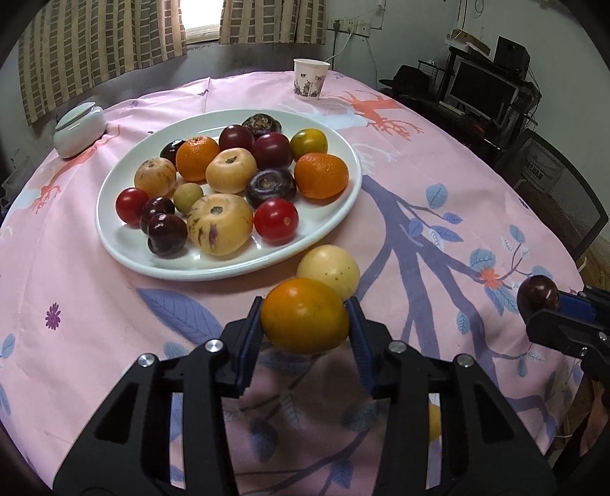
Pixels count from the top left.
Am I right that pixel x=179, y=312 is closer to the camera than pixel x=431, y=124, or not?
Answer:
yes
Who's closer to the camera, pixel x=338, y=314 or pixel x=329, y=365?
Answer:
pixel x=338, y=314
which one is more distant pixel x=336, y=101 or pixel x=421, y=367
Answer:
pixel x=336, y=101
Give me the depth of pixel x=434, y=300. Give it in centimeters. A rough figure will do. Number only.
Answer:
15
